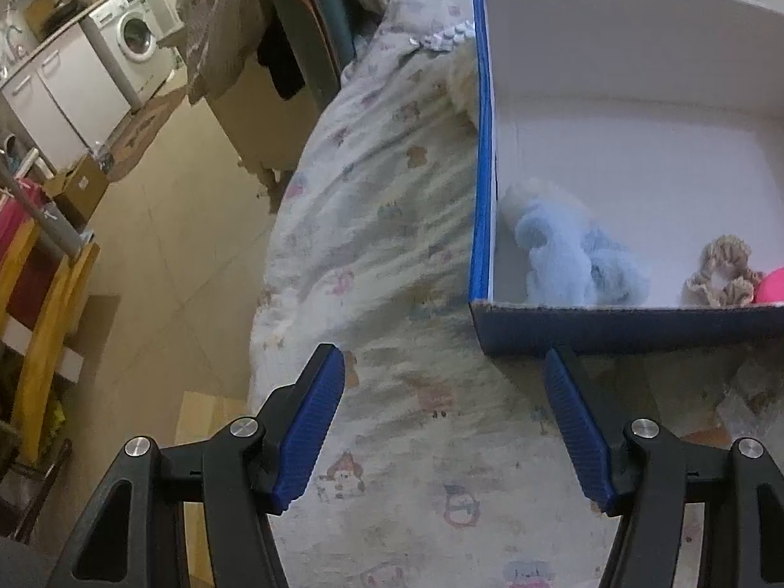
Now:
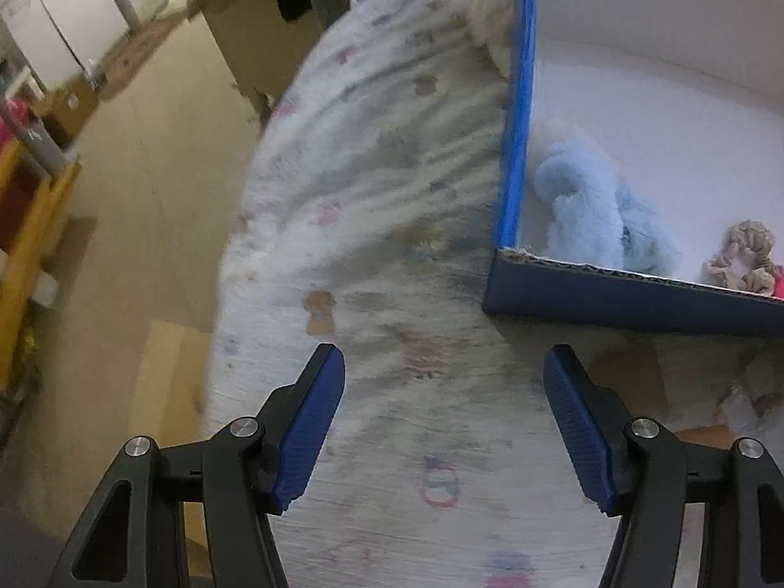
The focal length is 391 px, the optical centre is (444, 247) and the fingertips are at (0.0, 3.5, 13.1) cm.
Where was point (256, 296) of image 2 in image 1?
[285, 360]
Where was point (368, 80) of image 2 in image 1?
[364, 158]
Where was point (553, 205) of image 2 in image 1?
[529, 256]
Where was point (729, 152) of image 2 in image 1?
[699, 174]
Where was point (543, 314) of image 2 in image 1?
[534, 352]
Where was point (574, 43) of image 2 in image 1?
[543, 98]
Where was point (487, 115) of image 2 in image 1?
[472, 179]
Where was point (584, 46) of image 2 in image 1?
[553, 100]
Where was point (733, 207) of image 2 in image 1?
[706, 225]
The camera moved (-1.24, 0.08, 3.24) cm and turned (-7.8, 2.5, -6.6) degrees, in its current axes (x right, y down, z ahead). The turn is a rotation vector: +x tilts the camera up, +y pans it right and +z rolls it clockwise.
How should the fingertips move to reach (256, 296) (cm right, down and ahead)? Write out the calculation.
Same point in image 1: (285, 360)
Lens distortion: too large to triangulate
Depth by eye ~ 21.1 cm
Right of the camera ~ -11.1 cm
Down from the camera ~ 2.9 cm
Offset = (right, down, depth) - fingertips = (-11.1, 2.9, 21.1) - (0.0, 3.5, 13.1) = (-11.1, -0.6, 8.0) cm
Would closing now pinch that exact spot? no
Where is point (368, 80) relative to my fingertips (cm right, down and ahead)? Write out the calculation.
Same point in image 1: (364, 158)
Lens distortion: too large to triangulate
Depth by eye ~ 29.0 cm
Right of the camera ~ -6.1 cm
Down from the camera ~ -13.5 cm
Offset = (right, down, depth) - fingertips = (-6.1, -13.5, 29.0) - (0.0, 3.5, 13.1) = (-6.1, -17.0, 15.9) cm
Would closing now pinch that exact spot? no
